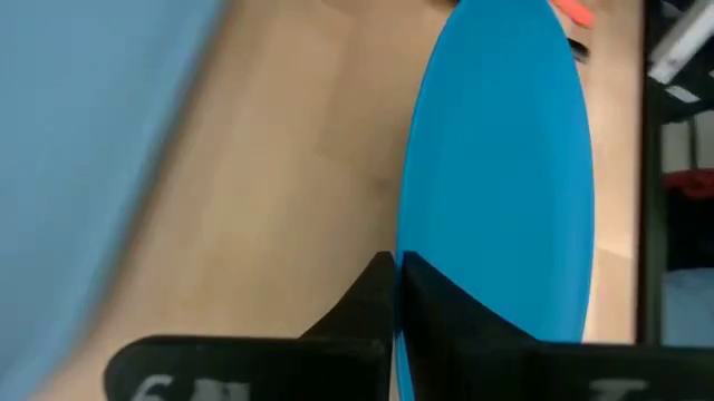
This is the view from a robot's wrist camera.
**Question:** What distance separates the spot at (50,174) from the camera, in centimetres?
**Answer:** 16.1

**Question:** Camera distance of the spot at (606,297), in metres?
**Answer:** 0.279

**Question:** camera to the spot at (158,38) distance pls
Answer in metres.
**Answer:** 0.187

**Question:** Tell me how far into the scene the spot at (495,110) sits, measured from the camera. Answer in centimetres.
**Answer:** 16.2

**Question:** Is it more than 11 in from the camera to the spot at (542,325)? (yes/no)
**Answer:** No.

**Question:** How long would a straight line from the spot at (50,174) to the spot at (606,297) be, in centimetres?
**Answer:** 36.2

